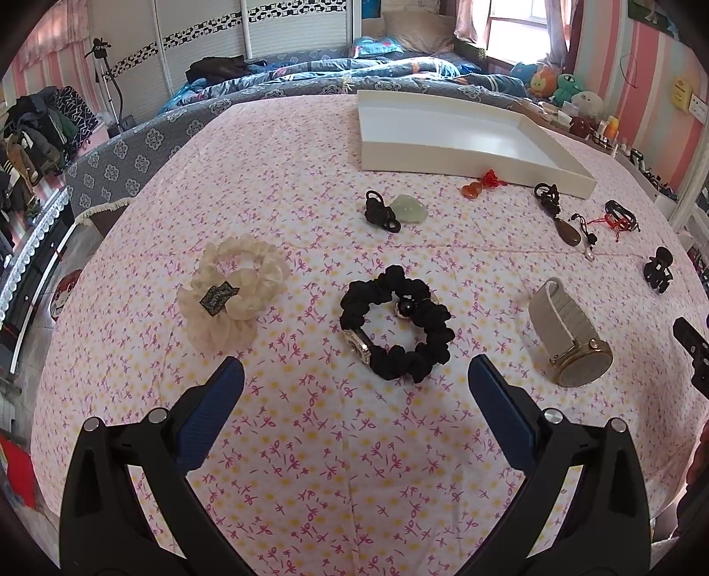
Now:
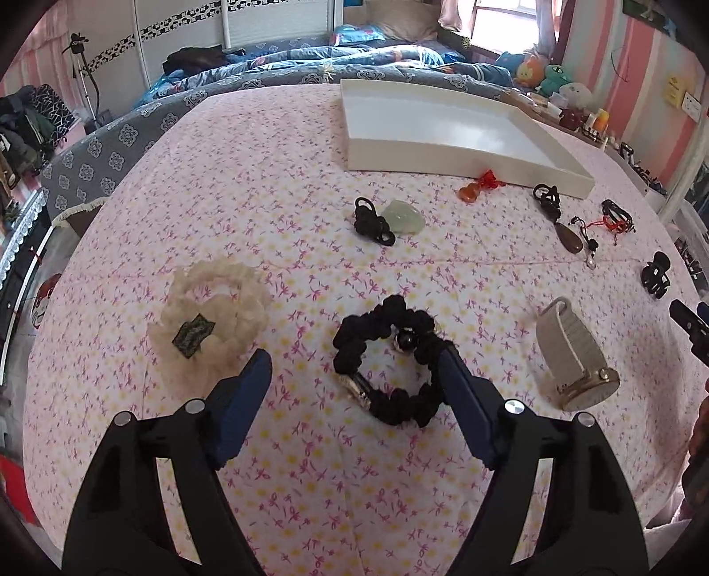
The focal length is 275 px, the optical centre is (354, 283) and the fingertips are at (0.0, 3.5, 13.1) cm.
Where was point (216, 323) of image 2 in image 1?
[240, 289]
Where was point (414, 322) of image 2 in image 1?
[412, 290]
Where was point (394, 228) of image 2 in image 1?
[400, 217]
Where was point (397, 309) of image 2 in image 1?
[397, 278]
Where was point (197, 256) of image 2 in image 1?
[226, 237]
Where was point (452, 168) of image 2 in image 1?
[457, 169]
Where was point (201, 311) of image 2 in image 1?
[227, 279]
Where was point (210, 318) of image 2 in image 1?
[235, 285]
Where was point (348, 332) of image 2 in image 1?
[354, 296]
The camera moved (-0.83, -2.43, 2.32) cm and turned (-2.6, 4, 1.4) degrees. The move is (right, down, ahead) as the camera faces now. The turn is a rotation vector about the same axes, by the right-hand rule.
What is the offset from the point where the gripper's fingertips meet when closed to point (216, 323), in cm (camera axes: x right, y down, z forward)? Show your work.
In image 1: (240, 289)
Lens distortion: too large to triangulate
Estimated depth: about 13.9 cm
Right of the camera: about -7.7 cm
Down from the camera: about 2.3 cm
From the fingertips = (right, down, depth) - fingertips = (-7.7, 2.3, 13.9) - (0.0, 3.5, 13.1) = (-7.7, -1.2, 0.8) cm
Between the fingers? no
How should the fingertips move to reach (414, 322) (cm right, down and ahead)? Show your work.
In image 1: (412, 290)
Lens distortion: small
Without the rotation = (412, 290) rotated by (2.6, -4, -1.4) degrees = (392, 276)
Shift in y = 276 - 322 = -46 px
Pixels from centre = 276 - 283 = -7 px
Depth = (focal length * move down - pixels from centre * move ahead) / shift = (275 * (-2.43) - (-7) * 2.32) / (-46) = (-668.25 - (-16.24)) / (-46) = -652.01 / (-46) = 14.2 cm
Right of the camera = (x - centre x) * depth / focal length = (414 - 354) * 14.2 / 275 = 3.1 cm
Down from the camera = (y - centre y) * depth / focal length = (322 - 283) * 14.2 / 275 = 2.0 cm
From the fingertips = (right, down, depth) - fingertips = (3.1, 2.0, 14.2) - (0.0, 3.5, 13.1) = (3.1, -1.5, 1.1) cm
Between the fingers? maybe
